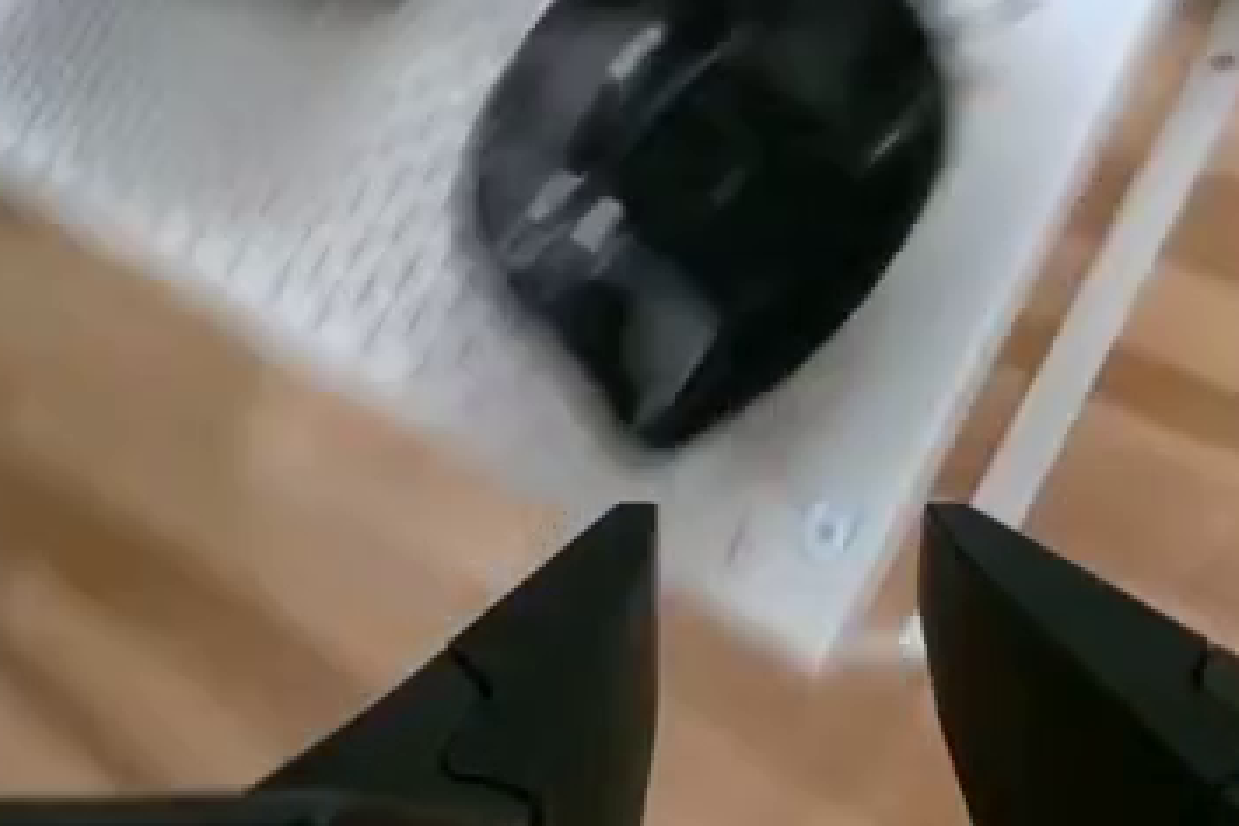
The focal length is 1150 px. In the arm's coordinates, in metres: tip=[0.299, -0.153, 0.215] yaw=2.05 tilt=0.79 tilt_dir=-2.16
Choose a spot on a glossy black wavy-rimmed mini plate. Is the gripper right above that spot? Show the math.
Glossy black wavy-rimmed mini plate: at (712, 138)
Where the gripper would land: (1114, 663)
Error right in the picture ≈ -0.038 m
Error up in the picture ≈ 0.082 m
Picture right, in the arm's axes = (cos(yaw), sin(yaw)) = (cos(2.05), sin(2.05)) = (-0.461, 0.887)
Picture up, in the arm's axes = (-sin(yaw), cos(yaw)) = (-0.887, -0.461)
Move = error right · picture right + error up · picture up = -0.038 · (-0.461, 0.887) + 0.082 · (-0.887, -0.461) = (-0.055, -0.072) m
Target = tip + move = (0.299, -0.153) + (-0.055, -0.072) = (0.244, -0.225) m
Distance to move = √((-0.055)² + (-0.072)²) = 0.091 m
Lined up (within 0.02 m)? 0.091 ≥ 0.02, so no
